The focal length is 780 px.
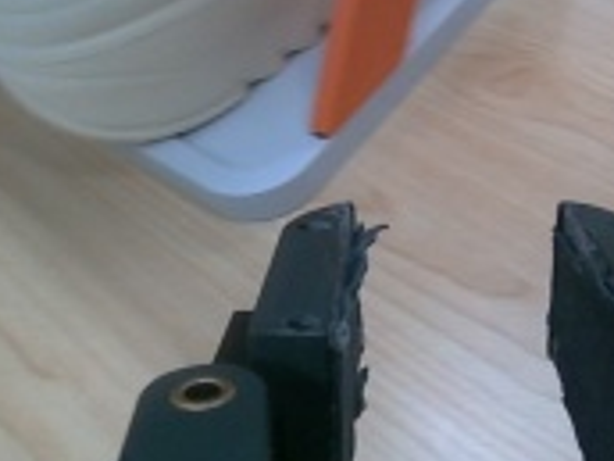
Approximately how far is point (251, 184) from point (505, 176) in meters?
0.071

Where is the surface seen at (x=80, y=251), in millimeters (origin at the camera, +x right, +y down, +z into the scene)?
(-66, 6, 239)

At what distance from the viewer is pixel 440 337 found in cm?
19.2

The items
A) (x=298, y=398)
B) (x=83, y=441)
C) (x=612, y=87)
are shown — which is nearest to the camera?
(x=298, y=398)

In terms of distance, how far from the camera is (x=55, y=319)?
0.745ft

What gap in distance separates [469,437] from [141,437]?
0.124 meters

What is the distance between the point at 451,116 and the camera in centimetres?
23.2

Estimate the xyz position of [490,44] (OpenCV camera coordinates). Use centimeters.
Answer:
(6.0, -6.0, 24.6)

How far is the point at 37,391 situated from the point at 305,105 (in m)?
0.108

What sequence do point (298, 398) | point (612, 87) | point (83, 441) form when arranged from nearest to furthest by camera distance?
point (298, 398) → point (83, 441) → point (612, 87)

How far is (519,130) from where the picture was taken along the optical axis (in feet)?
0.730

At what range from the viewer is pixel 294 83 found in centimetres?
24.0

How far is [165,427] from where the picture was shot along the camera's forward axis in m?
0.068

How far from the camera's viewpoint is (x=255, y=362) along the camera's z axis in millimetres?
77

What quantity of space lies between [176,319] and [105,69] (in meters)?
0.070

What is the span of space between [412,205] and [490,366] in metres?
0.054

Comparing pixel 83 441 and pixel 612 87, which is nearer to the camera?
pixel 83 441

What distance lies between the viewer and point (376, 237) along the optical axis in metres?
0.214

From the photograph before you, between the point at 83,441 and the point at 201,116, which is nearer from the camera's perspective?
the point at 83,441

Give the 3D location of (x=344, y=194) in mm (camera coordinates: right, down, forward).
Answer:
(12, -10, 226)

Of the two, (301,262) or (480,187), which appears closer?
(301,262)

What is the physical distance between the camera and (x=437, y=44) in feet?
0.796

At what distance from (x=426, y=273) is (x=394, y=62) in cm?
6.6
